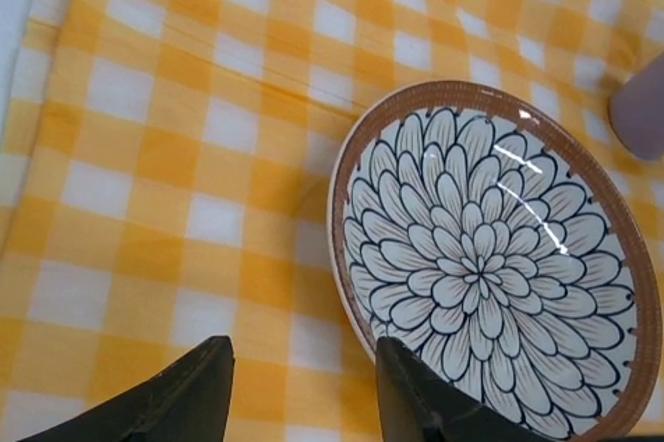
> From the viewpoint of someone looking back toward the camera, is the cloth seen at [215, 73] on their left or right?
right
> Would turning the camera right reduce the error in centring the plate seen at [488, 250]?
yes
